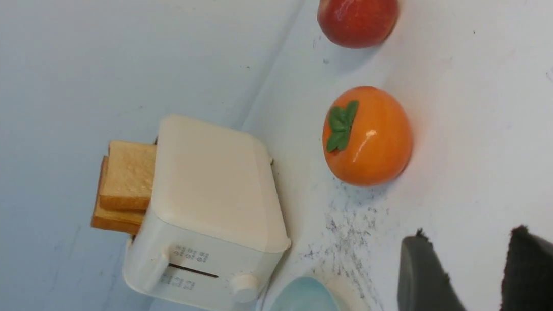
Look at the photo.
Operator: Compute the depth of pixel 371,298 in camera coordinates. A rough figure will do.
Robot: Around 38 cm.
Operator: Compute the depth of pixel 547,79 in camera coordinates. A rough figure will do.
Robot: Around 28 cm.
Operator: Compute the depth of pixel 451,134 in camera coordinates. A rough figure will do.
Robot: Around 35 cm.
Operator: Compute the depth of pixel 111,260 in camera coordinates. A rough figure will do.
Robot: Around 111 cm.
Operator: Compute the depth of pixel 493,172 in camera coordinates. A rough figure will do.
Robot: Around 30 cm.
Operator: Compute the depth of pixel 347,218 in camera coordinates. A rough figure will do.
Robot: Around 45 cm.
